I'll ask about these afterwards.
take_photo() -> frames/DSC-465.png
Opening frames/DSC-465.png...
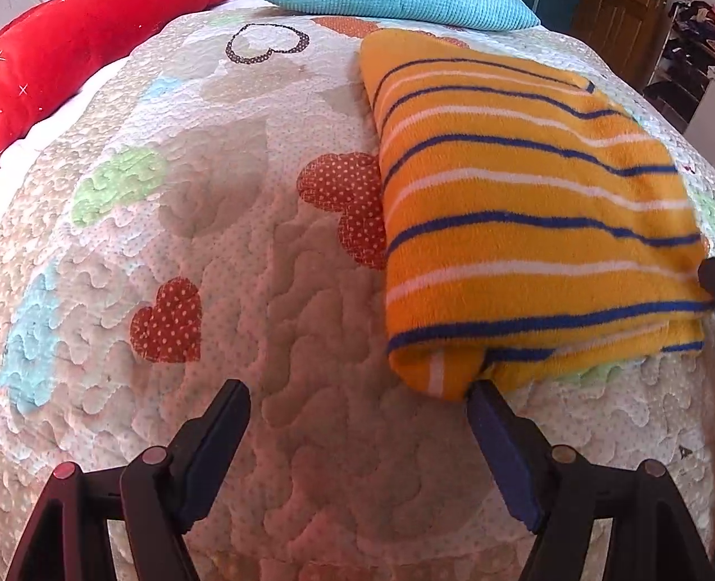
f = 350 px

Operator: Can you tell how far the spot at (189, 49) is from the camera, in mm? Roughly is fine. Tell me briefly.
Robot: Close to 326 millimetres.
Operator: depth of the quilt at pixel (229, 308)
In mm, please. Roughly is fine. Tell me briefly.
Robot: Somewhere near 148 millimetres.
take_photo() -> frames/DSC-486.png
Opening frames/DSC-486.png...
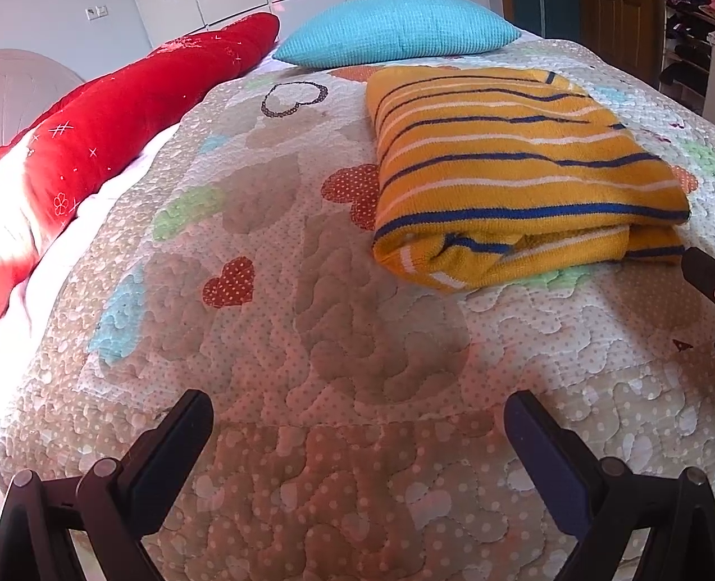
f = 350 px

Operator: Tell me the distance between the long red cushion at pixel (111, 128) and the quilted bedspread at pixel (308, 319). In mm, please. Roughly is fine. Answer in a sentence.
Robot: It's about 527 millimetres.
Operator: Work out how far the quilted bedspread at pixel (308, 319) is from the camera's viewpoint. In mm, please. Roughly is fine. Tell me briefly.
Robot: Approximately 185 millimetres.
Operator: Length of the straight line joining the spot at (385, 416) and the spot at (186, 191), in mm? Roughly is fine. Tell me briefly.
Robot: Looks like 323 millimetres.
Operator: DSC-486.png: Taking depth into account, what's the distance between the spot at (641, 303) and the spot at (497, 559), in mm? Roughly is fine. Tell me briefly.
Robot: 149 millimetres
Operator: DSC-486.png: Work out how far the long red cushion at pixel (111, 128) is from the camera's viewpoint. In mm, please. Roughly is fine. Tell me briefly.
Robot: 416 millimetres from the camera.
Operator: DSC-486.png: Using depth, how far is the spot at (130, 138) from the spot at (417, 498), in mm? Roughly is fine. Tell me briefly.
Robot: Roughly 647 millimetres in a straight line.
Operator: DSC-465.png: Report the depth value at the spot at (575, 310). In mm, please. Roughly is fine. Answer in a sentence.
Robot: That's 108 millimetres.
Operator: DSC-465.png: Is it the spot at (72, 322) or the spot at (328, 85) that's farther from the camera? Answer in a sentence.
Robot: The spot at (328, 85) is further.
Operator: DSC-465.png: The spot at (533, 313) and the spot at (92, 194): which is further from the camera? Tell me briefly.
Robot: The spot at (92, 194), by depth.
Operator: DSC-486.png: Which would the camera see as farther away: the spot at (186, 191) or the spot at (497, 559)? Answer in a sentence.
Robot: I think the spot at (186, 191).
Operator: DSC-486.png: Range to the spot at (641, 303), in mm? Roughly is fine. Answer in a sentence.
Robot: It's 142 millimetres away.
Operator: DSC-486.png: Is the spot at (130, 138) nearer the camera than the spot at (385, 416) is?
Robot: No
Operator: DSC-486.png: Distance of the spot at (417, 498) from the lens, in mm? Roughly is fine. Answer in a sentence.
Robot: I'd say 112 millimetres.
